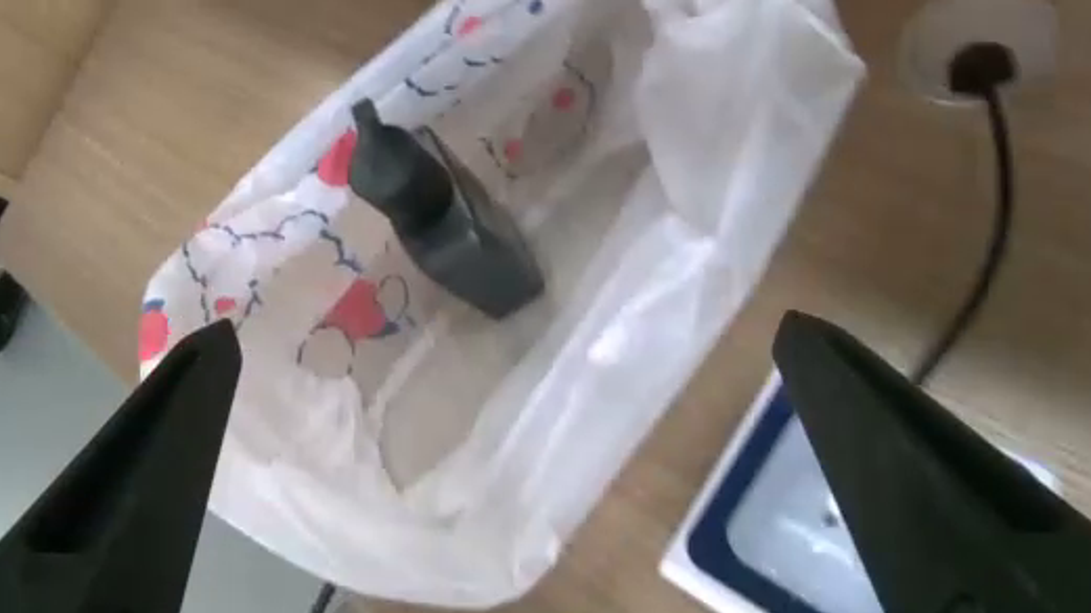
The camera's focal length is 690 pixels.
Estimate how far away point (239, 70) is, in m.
0.499
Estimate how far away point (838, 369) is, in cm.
10.2
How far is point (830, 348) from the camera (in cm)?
10.5
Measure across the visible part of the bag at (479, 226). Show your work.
Real size ~ 19.4 cm
Edge pixels: (319, 110), (686, 378)
Size in the image = sqrt((686 - 319)**2 + (378 - 110)**2) = 454 px
